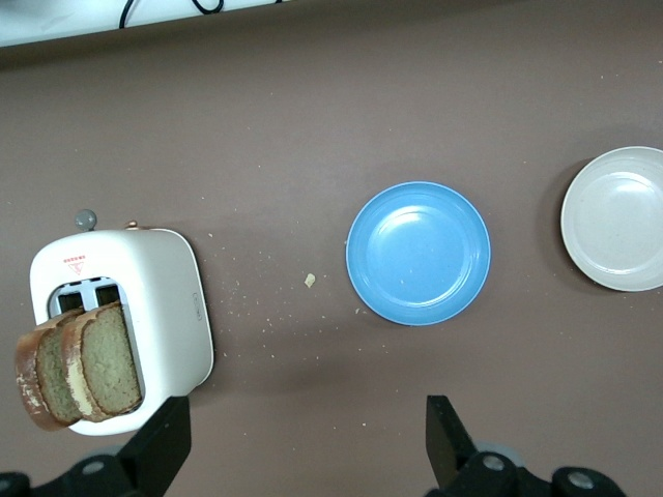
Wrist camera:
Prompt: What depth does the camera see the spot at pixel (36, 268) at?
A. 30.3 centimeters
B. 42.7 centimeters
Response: B. 42.7 centimeters

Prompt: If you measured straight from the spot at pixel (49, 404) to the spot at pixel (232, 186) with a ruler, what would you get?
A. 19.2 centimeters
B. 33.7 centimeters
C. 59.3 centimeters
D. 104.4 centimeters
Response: B. 33.7 centimeters

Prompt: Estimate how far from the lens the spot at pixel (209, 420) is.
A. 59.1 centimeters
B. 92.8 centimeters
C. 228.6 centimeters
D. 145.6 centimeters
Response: A. 59.1 centimeters

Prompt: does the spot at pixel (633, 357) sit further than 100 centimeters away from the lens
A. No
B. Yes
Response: A. No

